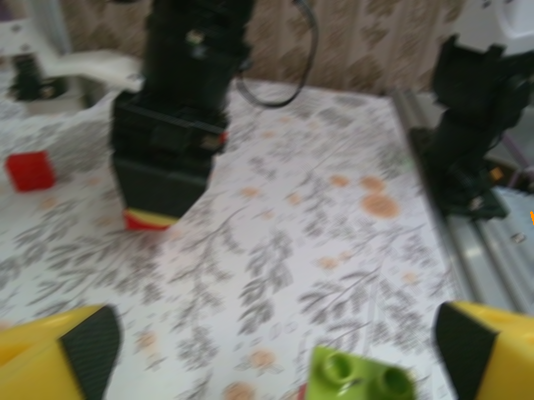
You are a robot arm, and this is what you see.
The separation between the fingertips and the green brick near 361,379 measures 30 mm.
